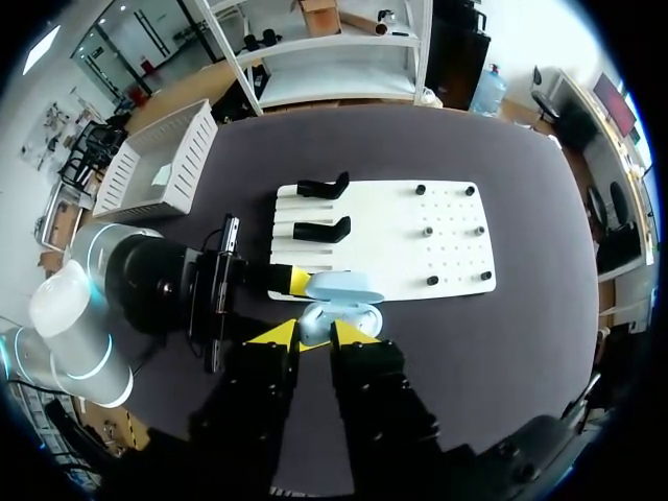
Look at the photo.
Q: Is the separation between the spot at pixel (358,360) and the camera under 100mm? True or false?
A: True.
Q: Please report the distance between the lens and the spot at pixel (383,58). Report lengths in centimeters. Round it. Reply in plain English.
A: The spot at pixel (383,58) sits 125cm from the camera.
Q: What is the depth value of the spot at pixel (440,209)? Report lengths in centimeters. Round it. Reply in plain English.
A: The z-distance from the camera to the spot at pixel (440,209) is 26cm.
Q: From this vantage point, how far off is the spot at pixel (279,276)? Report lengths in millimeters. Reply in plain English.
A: The depth of the spot at pixel (279,276) is 152mm.
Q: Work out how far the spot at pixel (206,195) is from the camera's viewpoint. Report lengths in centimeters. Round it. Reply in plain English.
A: The range from the camera to the spot at pixel (206,195) is 34cm.
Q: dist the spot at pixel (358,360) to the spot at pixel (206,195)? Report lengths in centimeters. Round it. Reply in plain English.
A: The Euclidean distance from the spot at pixel (358,360) to the spot at pixel (206,195) measures 37cm.
